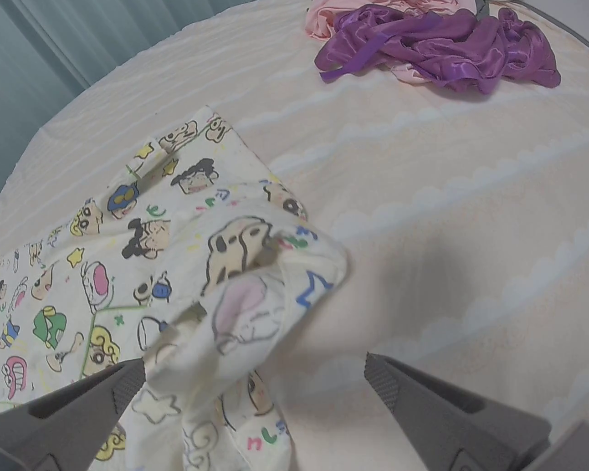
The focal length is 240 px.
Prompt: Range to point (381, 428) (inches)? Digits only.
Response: 3.7

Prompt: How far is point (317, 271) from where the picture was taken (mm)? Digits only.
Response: 120

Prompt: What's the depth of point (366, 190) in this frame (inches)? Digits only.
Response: 6.4

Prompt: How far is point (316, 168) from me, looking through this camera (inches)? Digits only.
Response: 7.1

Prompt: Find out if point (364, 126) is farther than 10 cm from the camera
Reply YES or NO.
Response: YES

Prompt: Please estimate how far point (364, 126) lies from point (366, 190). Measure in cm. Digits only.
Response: 7.0

